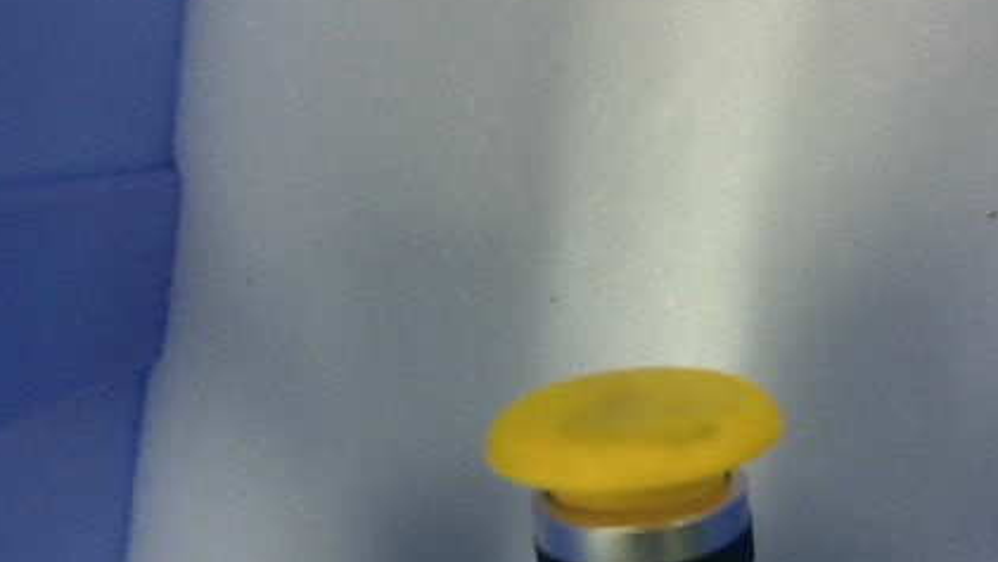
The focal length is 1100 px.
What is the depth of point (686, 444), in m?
0.145
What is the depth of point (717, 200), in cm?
19.1
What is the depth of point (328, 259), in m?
0.190
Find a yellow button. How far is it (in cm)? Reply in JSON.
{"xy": [622, 442], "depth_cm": 14.5}
